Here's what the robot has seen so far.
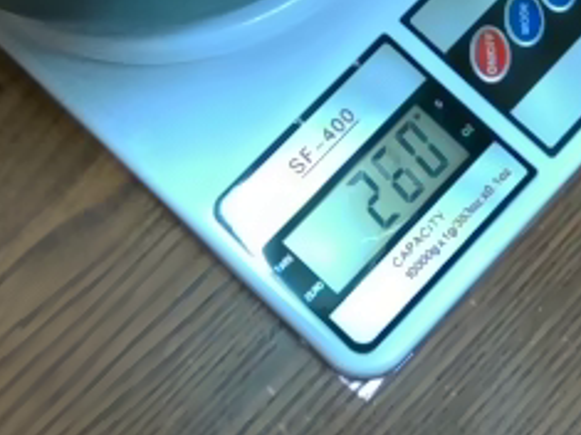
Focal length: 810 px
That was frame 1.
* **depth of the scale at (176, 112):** 0.218 m.
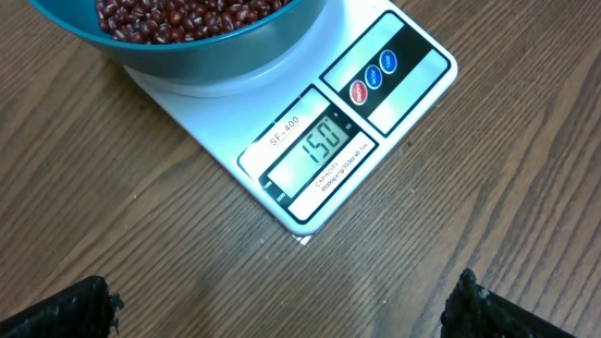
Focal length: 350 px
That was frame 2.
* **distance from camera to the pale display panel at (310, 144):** 0.213 m.
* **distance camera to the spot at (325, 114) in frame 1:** 0.215 m.
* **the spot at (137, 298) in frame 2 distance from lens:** 0.207 m.
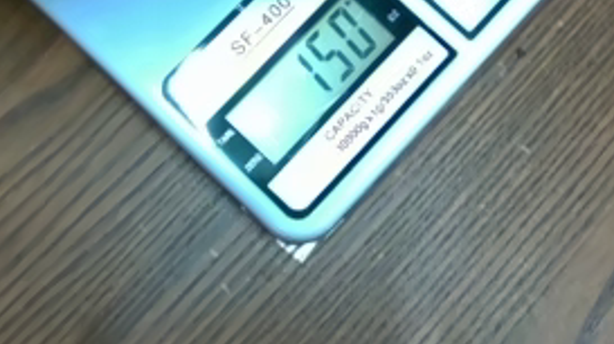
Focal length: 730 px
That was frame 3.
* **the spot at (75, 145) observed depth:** 0.223 m.
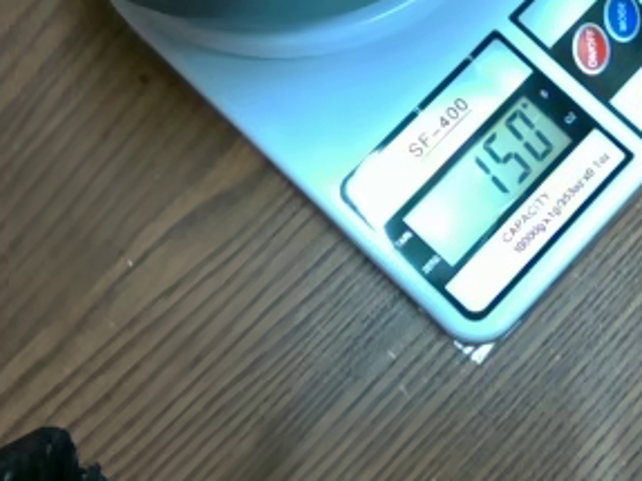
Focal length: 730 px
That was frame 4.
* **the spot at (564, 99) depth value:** 0.205 m.
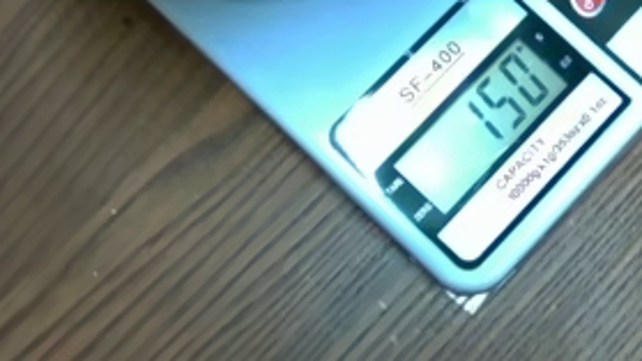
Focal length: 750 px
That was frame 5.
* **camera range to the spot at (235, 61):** 0.221 m.
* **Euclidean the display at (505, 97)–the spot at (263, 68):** 0.070 m.
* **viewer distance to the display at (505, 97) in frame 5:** 0.206 m.
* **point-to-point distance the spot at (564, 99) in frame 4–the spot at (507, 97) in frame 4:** 0.017 m.
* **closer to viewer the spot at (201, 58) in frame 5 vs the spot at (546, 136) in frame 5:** The spot at (546, 136) in frame 5.
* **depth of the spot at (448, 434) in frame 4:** 0.209 m.
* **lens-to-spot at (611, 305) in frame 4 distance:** 0.206 m.
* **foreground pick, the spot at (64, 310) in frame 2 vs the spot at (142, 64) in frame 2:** The spot at (64, 310) in frame 2.
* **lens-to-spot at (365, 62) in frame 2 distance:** 0.225 m.
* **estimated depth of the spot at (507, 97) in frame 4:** 0.207 m.
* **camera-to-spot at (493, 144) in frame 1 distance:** 0.213 m.
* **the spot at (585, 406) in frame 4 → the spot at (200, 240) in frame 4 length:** 0.128 m.
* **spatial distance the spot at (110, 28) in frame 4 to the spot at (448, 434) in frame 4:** 0.177 m.
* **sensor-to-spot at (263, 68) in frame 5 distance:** 0.218 m.
